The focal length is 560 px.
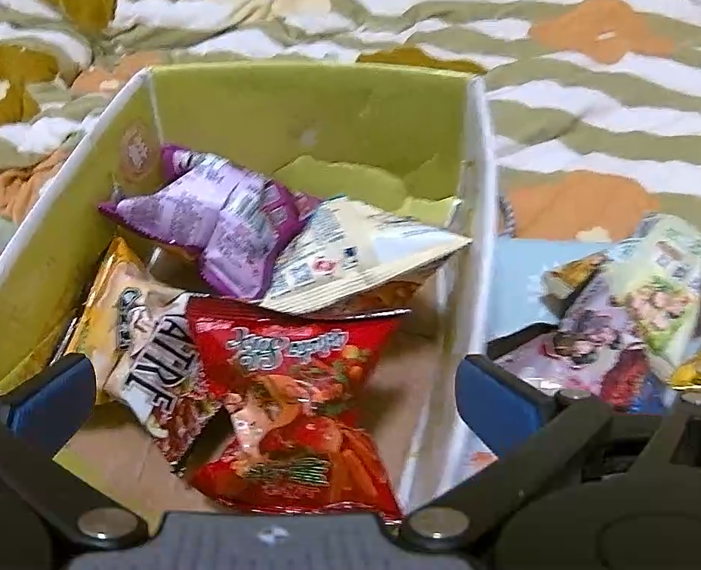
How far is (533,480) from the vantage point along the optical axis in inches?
2.79

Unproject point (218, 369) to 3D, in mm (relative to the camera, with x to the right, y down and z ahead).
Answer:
(-66, 43, 278)

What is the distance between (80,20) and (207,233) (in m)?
0.918

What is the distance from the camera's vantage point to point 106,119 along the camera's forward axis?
338mm

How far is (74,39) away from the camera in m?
0.959

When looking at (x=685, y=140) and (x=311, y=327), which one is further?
(x=685, y=140)

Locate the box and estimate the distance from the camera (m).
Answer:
[301,102], 0.382 m

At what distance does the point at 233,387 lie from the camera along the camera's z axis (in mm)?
276

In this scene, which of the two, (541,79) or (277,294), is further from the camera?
(541,79)

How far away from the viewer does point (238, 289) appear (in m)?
0.340

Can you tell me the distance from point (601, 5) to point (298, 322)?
97.1cm

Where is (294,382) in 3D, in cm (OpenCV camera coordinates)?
(-2.5, 4.5, 25.6)

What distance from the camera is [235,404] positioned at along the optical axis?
27.4 cm

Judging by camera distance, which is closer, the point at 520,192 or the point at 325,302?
the point at 325,302

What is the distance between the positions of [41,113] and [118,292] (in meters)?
0.658

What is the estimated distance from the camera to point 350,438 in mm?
256

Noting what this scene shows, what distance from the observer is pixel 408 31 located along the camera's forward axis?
3.059 feet

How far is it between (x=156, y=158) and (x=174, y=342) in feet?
0.559
